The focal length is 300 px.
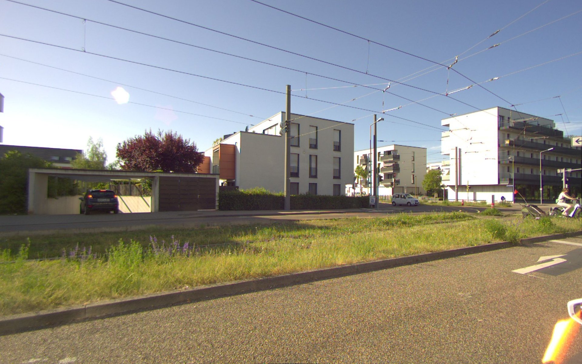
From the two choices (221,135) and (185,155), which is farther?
(221,135)

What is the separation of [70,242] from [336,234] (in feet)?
25.0

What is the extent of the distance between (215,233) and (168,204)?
12.3 meters

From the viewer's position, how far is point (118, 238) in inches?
335

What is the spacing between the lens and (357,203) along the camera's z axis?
97.2 ft

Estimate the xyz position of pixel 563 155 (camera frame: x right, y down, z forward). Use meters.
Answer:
(59.52, -6.02, 65.78)

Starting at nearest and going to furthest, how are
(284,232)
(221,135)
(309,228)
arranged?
(284,232), (309,228), (221,135)

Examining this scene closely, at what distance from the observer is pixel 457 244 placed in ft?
23.4

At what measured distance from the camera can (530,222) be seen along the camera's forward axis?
1186 centimetres

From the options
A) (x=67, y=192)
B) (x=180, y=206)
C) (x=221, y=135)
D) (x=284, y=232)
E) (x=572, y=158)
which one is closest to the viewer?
(x=284, y=232)

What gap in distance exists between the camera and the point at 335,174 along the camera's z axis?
3279 cm

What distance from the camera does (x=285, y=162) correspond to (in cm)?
2458

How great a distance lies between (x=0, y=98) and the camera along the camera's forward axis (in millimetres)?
28356

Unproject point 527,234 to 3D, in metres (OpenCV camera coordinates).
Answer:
(7.15, 1.45, 9.10)

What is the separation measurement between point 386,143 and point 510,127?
28.2 metres

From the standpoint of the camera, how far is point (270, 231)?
10.0 m

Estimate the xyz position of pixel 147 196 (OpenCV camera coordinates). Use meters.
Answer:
(-12.47, 1.01, 25.49)

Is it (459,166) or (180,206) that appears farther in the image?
(459,166)

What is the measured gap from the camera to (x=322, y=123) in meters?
31.8

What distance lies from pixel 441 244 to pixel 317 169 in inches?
962

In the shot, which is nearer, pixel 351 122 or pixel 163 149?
pixel 163 149

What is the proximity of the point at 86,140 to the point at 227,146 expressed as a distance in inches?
1451

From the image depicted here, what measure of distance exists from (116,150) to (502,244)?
34199 mm
